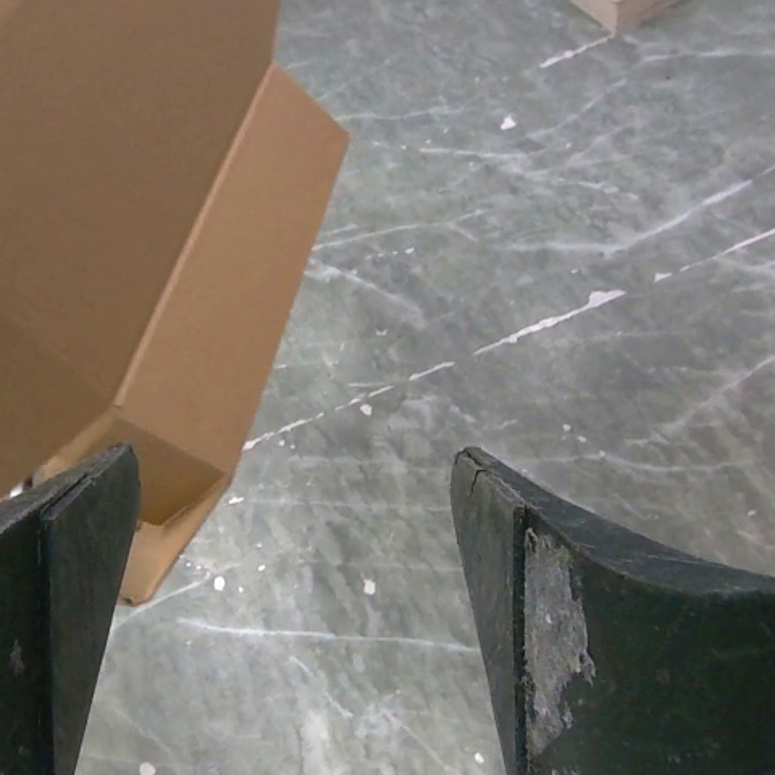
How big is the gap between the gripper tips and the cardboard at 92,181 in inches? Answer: about 4.0 inches
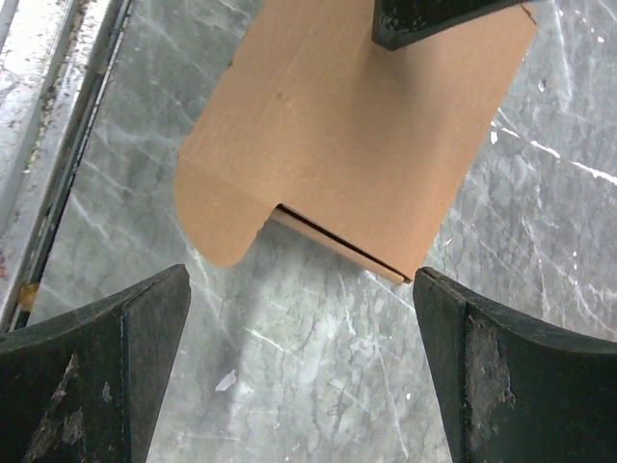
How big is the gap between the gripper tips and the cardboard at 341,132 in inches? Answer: about 2.9 inches
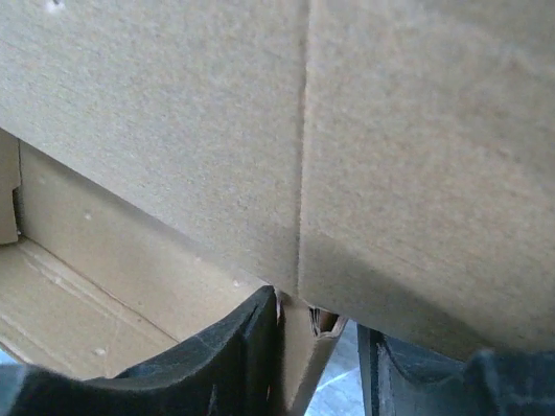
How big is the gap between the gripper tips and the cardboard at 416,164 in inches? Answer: about 3.6 inches
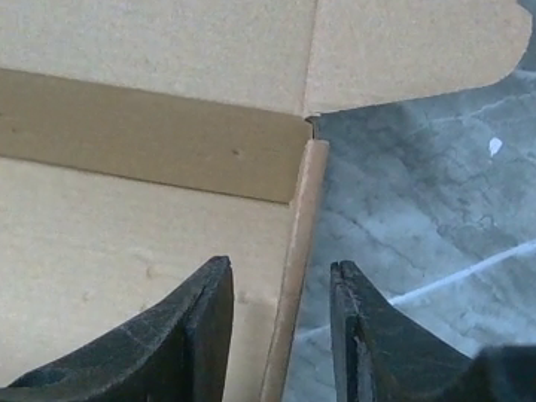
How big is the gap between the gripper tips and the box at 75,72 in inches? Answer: about 2.7 inches
